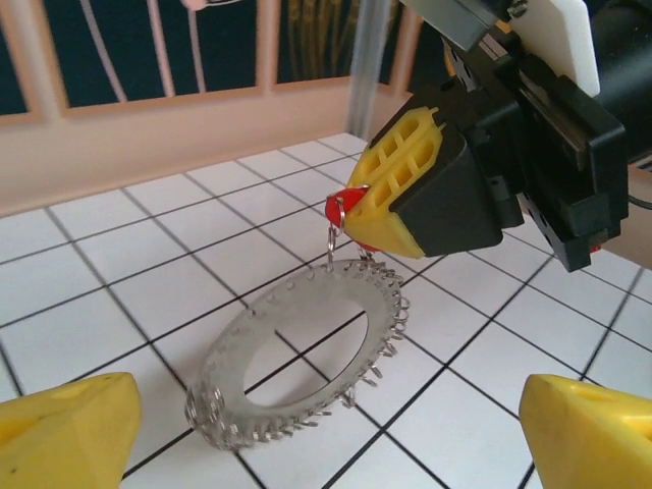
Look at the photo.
> In which direction and by how much should the end effector translate sideways to align with the key at (336, 207) (cm)? Format: JSON Positive means right.
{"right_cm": 0.4}
> Report the distance the key at (336, 207) lies ahead of the fingertips along the gripper's heading. (Unit: cm) Format: JSON
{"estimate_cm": 10.5}
